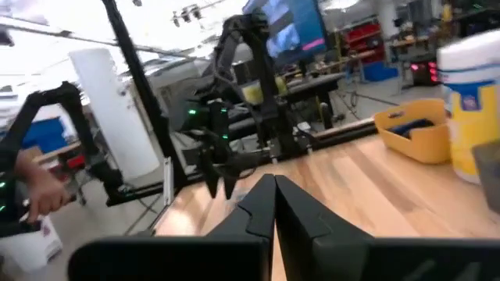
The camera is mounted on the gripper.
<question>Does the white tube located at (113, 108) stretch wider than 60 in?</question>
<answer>no</answer>
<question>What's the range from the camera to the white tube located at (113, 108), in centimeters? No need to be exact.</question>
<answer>Roughly 388 cm from the viewpoint.</answer>
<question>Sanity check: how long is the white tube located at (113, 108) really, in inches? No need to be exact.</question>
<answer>Maybe 81 in.</answer>
